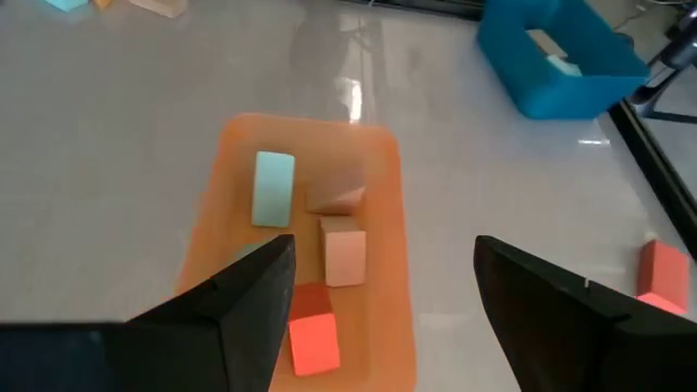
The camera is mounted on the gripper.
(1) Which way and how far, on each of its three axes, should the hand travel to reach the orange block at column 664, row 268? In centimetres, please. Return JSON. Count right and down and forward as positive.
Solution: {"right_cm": 26.1, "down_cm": 10.7, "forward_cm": 16.5}
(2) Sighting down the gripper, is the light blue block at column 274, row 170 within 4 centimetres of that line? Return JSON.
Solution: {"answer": false}
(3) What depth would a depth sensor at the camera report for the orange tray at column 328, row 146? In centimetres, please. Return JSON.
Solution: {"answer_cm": 27.6}
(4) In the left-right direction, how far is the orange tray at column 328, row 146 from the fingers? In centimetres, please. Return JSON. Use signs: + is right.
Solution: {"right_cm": -2.5}
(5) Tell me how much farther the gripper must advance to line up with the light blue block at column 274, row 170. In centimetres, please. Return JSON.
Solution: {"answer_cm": 16.6}
